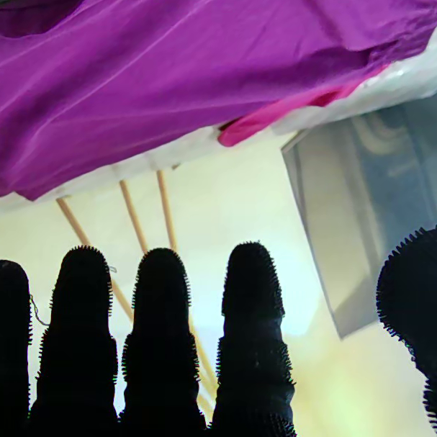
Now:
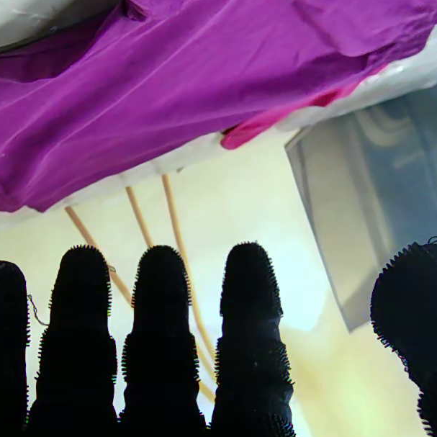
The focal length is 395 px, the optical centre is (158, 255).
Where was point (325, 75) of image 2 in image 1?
[326, 69]
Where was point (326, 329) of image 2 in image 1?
[318, 335]
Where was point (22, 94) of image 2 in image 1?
[10, 56]
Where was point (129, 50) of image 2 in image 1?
[126, 18]
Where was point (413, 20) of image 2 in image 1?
[417, 16]
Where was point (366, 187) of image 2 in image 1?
[362, 194]
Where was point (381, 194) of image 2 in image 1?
[376, 201]
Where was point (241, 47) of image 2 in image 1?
[242, 29]
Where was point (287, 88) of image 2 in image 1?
[287, 81]
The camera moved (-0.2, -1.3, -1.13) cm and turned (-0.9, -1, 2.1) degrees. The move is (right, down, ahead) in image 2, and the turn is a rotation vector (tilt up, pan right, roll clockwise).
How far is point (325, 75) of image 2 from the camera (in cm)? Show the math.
Match in image 1: (326, 69)
Lens distortion: small
Without the rotation = (326, 69) rotated by (0.9, 1, -2.1) degrees = (328, 54)
Parallax in y = 54 − 75 = -21 px
Pixels from centre = 54 − 255 = -201 px
Depth = (focal length × move down − pixels from centre × move ahead) / parallax = (395 × (-1.3) − (-201) × (-1.13)) / (-21) = (-513.5 − 227.13) / (-21) = -740.63 / (-21) = 35.3 cm
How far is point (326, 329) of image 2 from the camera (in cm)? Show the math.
Match in image 1: (318, 335)
Lens distortion: small
Without the rotation = (318, 335) rotated by (0.9, 1, -2.1) degrees = (328, 323)
Parallax in y = 323 − 329 = -6 px, too small to triangulate
Estimated depth ≈ 71.4 cm
